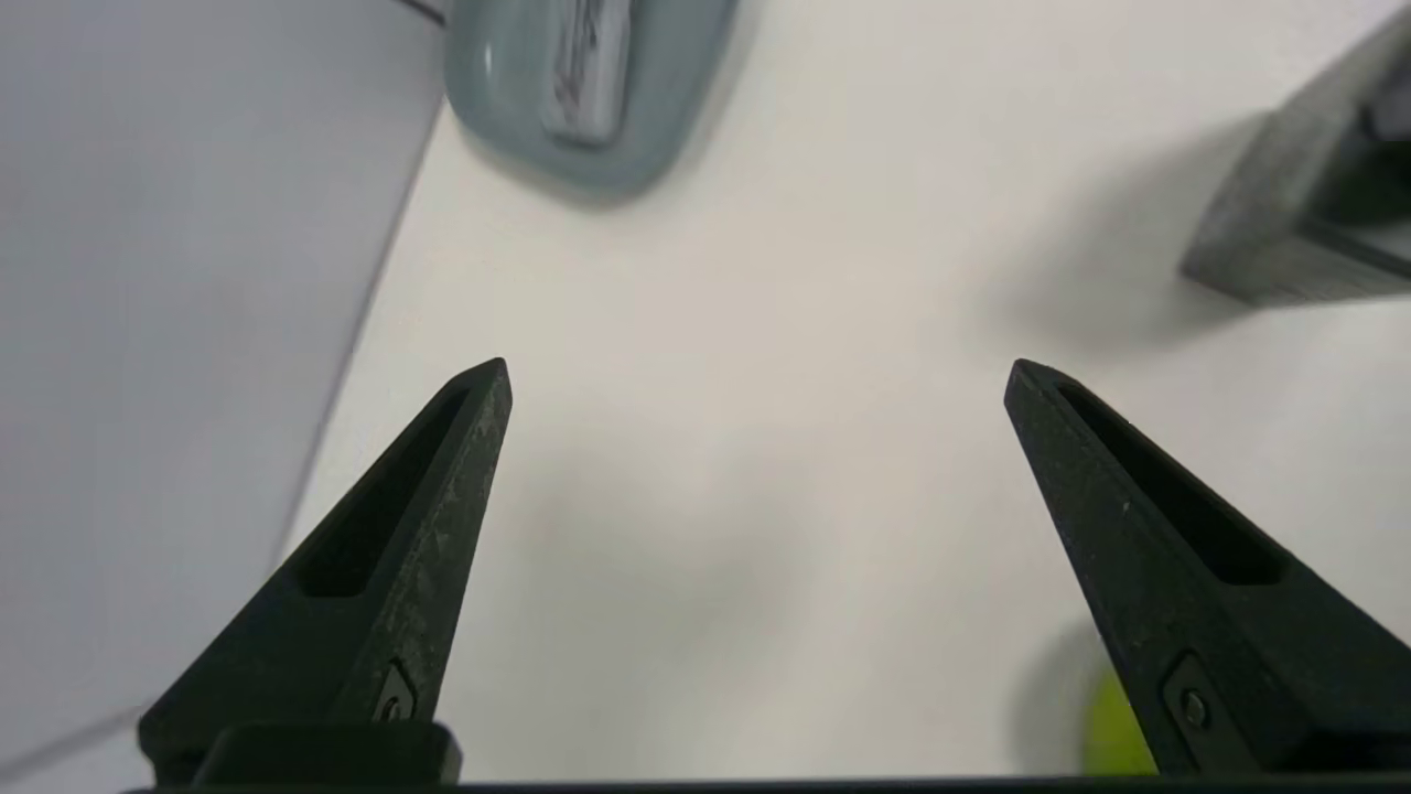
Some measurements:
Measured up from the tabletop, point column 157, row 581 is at 76 mm.
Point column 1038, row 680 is 0 mm above the tabletop.
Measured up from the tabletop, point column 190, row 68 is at 122 mm.
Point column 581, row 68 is 18 mm above the tabletop.
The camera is 300 mm above the tabletop.
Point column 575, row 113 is 15 mm above the tabletop.
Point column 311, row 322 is 34 mm above the tabletop.
